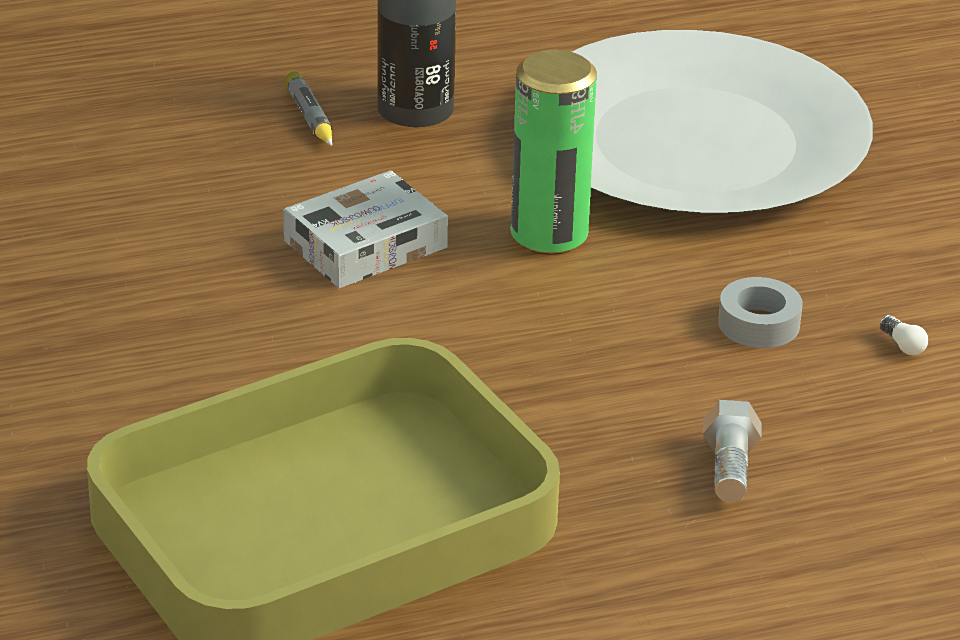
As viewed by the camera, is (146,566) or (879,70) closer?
(146,566)

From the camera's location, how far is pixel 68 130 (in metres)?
1.97

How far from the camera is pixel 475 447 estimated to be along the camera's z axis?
5.494 ft

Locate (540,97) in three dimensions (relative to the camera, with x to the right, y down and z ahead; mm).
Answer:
(39, -145, 1778)

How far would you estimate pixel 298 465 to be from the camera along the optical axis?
1.66 meters

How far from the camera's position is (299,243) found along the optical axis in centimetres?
184.0

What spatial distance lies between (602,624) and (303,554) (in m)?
0.18

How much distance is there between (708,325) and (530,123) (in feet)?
0.58

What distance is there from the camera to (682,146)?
77.24 inches

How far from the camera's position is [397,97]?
1.97 metres

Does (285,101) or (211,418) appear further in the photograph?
(285,101)

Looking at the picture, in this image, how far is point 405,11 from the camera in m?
1.93

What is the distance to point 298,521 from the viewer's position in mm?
1614

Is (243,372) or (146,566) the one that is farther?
(243,372)

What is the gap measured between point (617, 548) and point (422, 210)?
33.9 centimetres

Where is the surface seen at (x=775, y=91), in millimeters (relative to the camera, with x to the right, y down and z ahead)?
(218, -169, 2018)

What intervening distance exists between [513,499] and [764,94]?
508 millimetres
